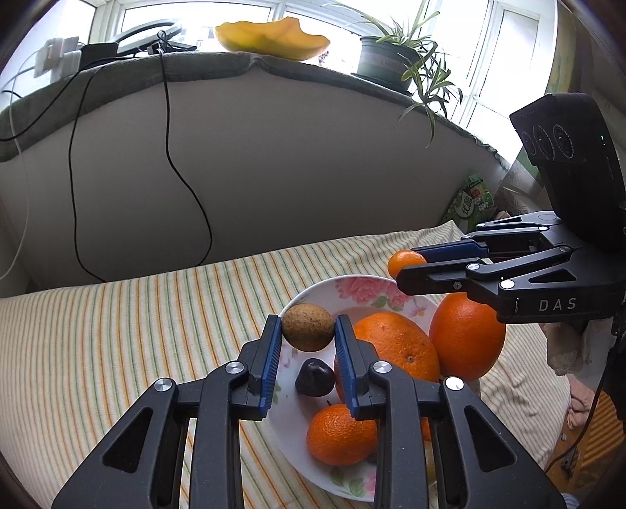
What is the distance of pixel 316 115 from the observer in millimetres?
326

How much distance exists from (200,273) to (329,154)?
0.992ft

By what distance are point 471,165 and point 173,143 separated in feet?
2.71

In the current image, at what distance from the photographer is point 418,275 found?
13.1 cm

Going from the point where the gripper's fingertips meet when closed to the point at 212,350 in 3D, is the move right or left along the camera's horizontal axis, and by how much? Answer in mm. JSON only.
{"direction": "left", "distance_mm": 71}

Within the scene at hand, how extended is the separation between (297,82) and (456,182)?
2.057 feet

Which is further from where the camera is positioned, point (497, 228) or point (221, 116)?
point (221, 116)

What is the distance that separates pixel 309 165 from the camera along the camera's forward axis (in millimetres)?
390

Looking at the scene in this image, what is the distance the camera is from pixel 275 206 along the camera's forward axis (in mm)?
424

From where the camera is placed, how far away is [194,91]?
22.1 centimetres

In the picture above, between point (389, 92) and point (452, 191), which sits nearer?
point (389, 92)

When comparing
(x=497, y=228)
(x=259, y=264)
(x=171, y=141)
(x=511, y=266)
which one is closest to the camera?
(x=511, y=266)

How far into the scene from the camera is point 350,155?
0.41 m

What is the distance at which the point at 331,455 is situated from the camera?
0.09 m

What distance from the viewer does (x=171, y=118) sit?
0.756ft

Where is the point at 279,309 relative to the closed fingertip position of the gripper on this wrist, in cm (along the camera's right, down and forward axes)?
(-2.4, 0.8, 7.2)

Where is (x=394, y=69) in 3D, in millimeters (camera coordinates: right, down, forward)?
(170, -377, 343)

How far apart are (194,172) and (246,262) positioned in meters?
0.18

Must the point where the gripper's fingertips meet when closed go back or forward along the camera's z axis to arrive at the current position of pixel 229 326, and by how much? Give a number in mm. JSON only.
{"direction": "forward", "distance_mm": 48}

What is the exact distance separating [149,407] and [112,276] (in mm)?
423

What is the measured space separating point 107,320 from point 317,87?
0.38m

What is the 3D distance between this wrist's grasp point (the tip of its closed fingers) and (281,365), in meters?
0.04

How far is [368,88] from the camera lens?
1.056 ft

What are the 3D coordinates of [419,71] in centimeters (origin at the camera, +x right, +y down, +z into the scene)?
(18.9, -31.9, 28.1)

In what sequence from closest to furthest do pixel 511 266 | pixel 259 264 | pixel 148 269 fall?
pixel 511 266 < pixel 259 264 < pixel 148 269

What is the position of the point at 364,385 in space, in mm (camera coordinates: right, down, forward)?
(20, 43, 73)
